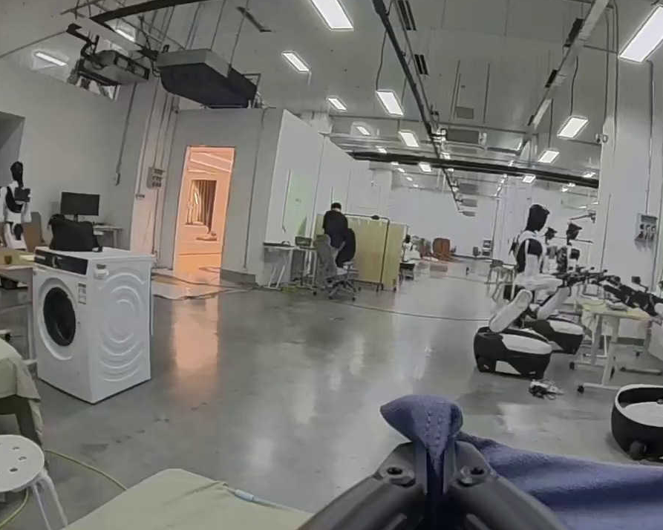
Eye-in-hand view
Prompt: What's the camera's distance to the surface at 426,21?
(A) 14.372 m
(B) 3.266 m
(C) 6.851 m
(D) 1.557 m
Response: (C)

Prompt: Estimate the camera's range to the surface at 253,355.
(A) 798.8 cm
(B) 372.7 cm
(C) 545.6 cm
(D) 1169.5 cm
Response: (B)

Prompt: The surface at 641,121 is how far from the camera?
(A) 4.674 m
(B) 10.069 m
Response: (A)

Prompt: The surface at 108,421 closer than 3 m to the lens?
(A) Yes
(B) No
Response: (A)

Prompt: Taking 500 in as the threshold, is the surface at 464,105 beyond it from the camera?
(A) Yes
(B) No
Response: (B)

